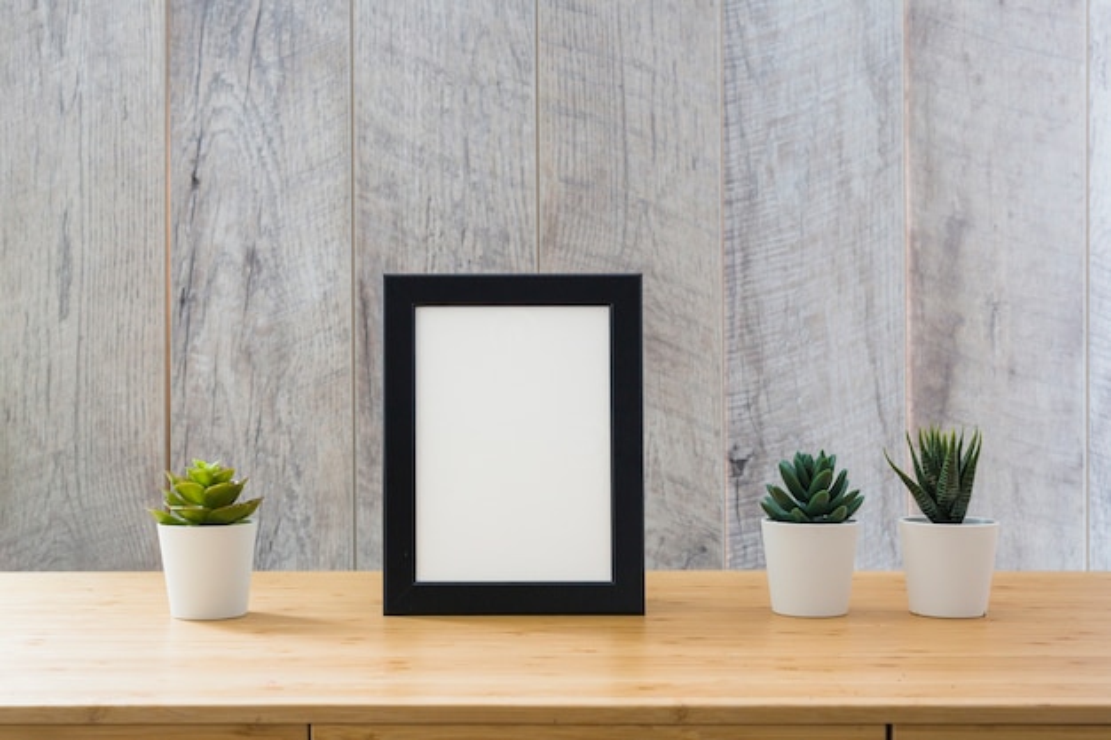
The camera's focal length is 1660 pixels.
the camera and the white cylindrical planter near (810,566) less than 500 mm apart? No.
is the camera less than 2000 mm away from the white ceramic pot near (208,568) Yes.
How far would I have to move to get from the green succulent plant near (204,497) to the potted cactus near (946,527) in a straight line? 475 mm.
How far does the empty photo frame near (512,446) lie from the point of view of this shot? 1090 mm.
Is the potted cactus near (946,527) at less than 600 mm from the camera? No.
If you measured straight from the white ceramic pot near (208,568) to the white cylindrical planter near (810,566) with a ruler, what would you get? 384 mm.
how far away is the green succulent plant near (204,497) from the camera in this shot 1062 mm.
How far does the spot at (524,488) lie from the point of view of this shot? 1086 mm.
